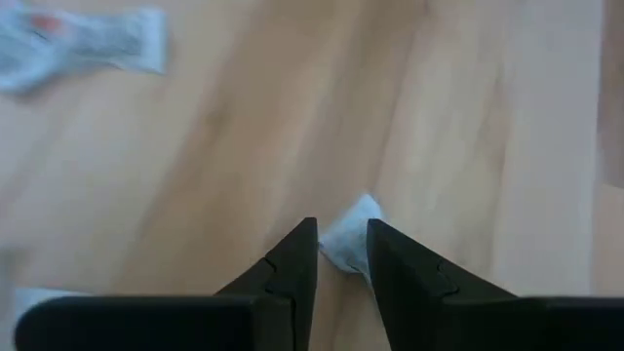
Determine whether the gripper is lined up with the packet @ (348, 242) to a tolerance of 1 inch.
yep
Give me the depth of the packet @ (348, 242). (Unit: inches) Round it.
5
